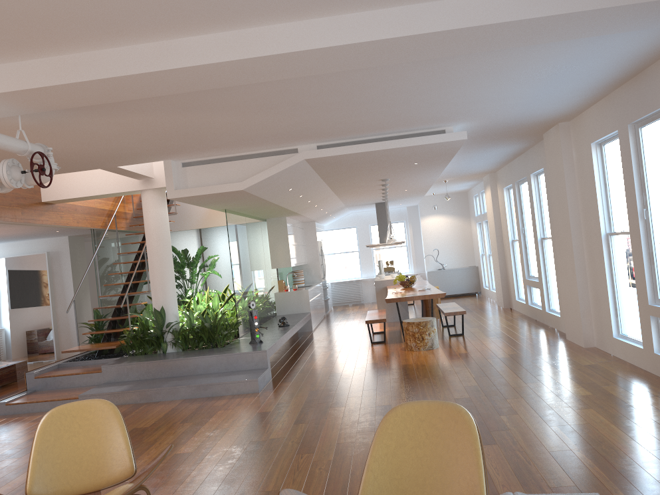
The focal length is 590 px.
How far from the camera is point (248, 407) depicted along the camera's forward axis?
590 centimetres

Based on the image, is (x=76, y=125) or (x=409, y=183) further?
(x=409, y=183)

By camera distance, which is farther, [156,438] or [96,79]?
[156,438]

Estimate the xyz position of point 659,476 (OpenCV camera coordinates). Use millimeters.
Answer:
(1838, 1279, 3287)

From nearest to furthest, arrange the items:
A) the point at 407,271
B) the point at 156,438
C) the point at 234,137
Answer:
the point at 156,438
the point at 234,137
the point at 407,271

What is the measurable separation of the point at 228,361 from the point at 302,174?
8.12 feet

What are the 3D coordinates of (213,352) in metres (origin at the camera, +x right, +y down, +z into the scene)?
(-1.46, 1.32, 7.41)

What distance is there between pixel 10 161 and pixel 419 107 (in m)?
3.43

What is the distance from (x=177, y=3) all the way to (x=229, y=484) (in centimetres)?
294

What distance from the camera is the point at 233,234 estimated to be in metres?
8.90

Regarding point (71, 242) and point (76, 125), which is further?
point (71, 242)

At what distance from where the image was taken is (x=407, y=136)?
6.65 metres

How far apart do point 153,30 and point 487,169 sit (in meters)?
8.60

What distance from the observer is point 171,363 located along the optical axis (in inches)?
285

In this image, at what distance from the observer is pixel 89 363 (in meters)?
7.91

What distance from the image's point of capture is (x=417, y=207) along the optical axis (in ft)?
53.2

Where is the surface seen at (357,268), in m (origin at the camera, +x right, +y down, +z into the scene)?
(0.78, 0.60, 16.55)

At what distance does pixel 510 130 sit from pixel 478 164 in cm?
296

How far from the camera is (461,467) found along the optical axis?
2.39 metres

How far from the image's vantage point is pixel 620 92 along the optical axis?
5.54m

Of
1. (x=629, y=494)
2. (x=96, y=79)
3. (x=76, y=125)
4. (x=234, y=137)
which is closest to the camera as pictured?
(x=629, y=494)

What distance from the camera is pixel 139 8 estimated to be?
3.03m

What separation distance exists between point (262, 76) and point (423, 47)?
1030mm
